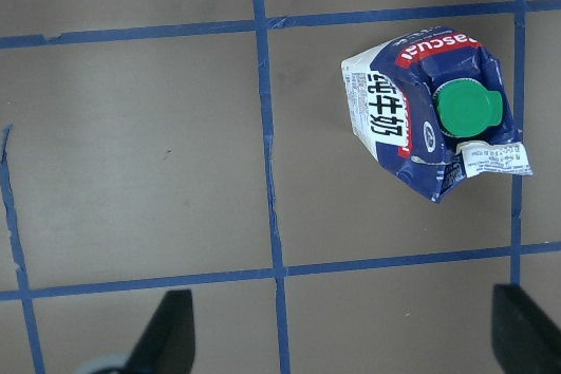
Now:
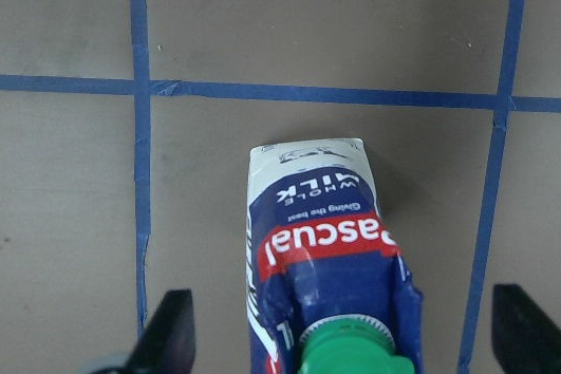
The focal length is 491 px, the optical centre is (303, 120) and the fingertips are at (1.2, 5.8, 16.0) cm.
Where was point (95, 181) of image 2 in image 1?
[231, 99]
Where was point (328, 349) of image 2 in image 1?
[452, 90]
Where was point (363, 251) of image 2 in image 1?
[460, 47]
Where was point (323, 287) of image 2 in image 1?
[442, 66]
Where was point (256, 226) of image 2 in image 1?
[385, 62]
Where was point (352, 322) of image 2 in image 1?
[462, 80]
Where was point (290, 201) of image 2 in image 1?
[404, 42]
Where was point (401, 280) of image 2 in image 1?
[485, 58]
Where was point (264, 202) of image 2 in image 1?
[384, 52]
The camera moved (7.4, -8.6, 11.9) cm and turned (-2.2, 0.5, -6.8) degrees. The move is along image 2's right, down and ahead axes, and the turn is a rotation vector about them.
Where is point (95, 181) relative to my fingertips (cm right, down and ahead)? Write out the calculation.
In image 1: (231, 99)
Lens distortion: small
With the camera's turn undone = (231, 99) rotated by (2.2, -0.5, 6.8) degrees = (231, 71)
Shift in x = 231 - 95 = 136 px
Pixels from centre = 231 - 303 = -72 px
Depth = (focal length · move right - pixels from centre · move ahead) / shift = (491 · 7.4 - (-72) · 11.9) / 136 = (3633.4 - (-856.8)) / 136 = 4490.2 / 136 = 33.0 cm
Right of the camera = (x - centre x) · depth / focal length = (95 - 303) · 33.0 / 491 = -14.0 cm
Down from the camera = (y - centre y) · depth / focal length = (181 - 120) · 33.0 / 491 = 4.1 cm
Offset = (right, down, depth) - fingertips = (-14.0, 4.1, 33.0) - (1.2, 5.8, 16.0) = (-15.2, -1.7, 17.0) cm
Between the fingers? no
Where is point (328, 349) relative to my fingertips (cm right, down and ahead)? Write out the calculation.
In image 1: (452, 90)
Lens distortion: small
With the camera's turn undone = (452, 90) rotated by (2.2, -0.5, 6.8) degrees = (451, 89)
Shift in y = 89 - 349 = -260 px
Pixels from centre = 89 - 120 = -31 px
Depth = (focal length · move down - pixels from centre · move ahead) / shift = (491 · (-8.6) - (-31) · 11.9) / (-260) = (-4222.6 - (-368.9)) / (-260) = -3853.7 / (-260) = 14.8 cm
Right of the camera = (x - centre x) · depth / focal length = (328 - 303) · 14.8 / 491 = 0.8 cm
Down from the camera = (y - centre y) · depth / focal length = (349 - 120) · 14.8 / 491 = 6.9 cm
Offset = (right, down, depth) - fingertips = (0.8, 6.9, 14.8) - (1.2, 5.8, 16.0) = (-0.4, 1.1, -1.2) cm
Between the fingers? yes
